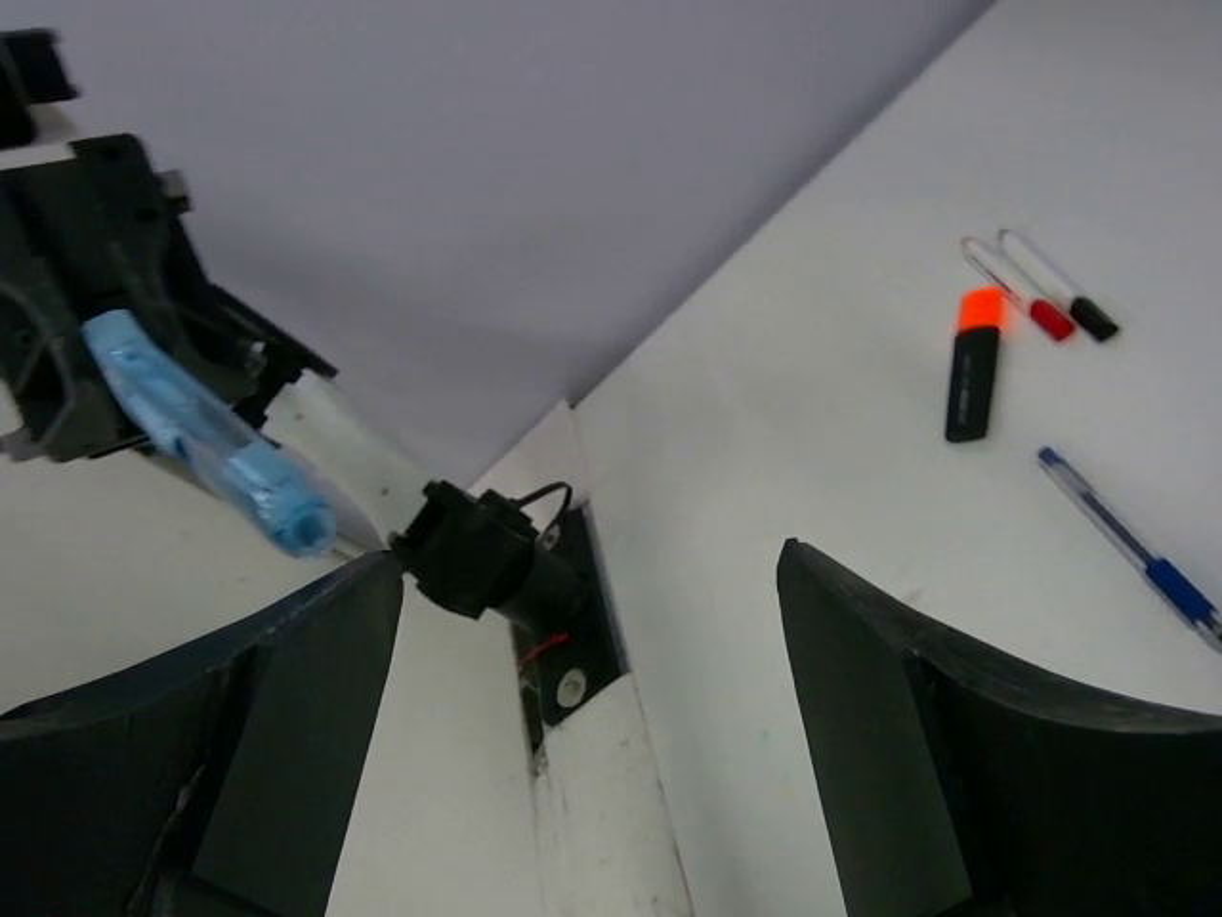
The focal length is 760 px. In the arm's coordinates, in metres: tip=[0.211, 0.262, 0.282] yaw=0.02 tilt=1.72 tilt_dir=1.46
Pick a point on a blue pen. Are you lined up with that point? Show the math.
Blue pen: pixel (1190, 606)
Where the gripper would land if it went straight down: below the picture
Offset right in the picture: about 0.096 m
Offset up in the picture: about 0.090 m
Picture right, in the arm's axes = (cos(yaw), sin(yaw)) = (cos(0.02), sin(0.02)) = (1.000, 0.020)
Picture up, in the arm's axes = (-sin(yaw), cos(yaw)) = (-0.020, 1.000)
Move = offset right * picture right + offset up * picture up = 0.096 * (1.000, 0.020) + 0.090 * (-0.020, 1.000) = (0.094, 0.092) m
New position = tip + move = (0.211, 0.262) + (0.094, 0.092) = (0.305, 0.354) m
Length of the move = sqrt(0.094^2 + 0.092^2) = 0.132 m
Lined up (within 0.02 m)? 0.132 >= 0.02, so no
